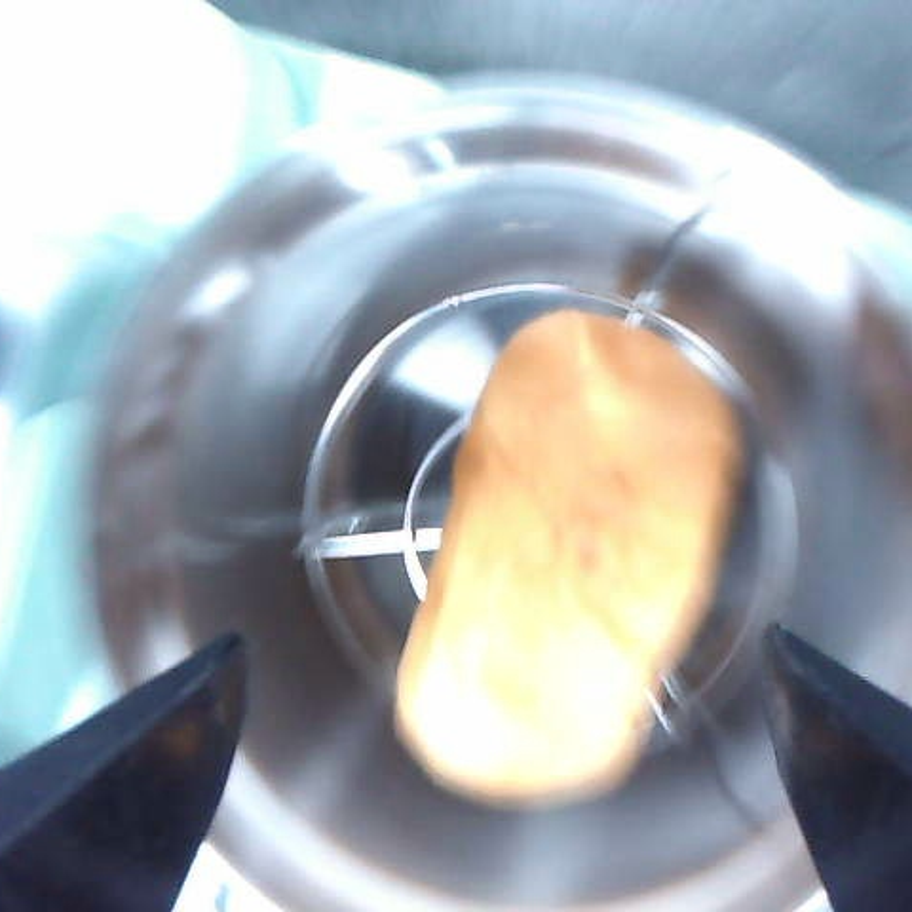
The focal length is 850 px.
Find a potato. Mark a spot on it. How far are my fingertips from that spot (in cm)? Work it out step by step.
Where the fingertips would meet: pixel (510, 659), depth ≈ 12.3 cm
Potato: pixel (599, 455), depth ≈ 16.0 cm
Forward = object depth - fingertip depth = 16.0 - 12.3 = 3.7 cm
Right of the fingertips ≈ 1.7 cm
Down from the fingertips ≈ -2.9 cm
Straight-line distance = √(forward² + right² + down²) = √(3.7² + 1.7² + (-2.9)²) = 5.0 cm
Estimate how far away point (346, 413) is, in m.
0.22
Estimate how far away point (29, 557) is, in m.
0.20
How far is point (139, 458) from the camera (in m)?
0.18
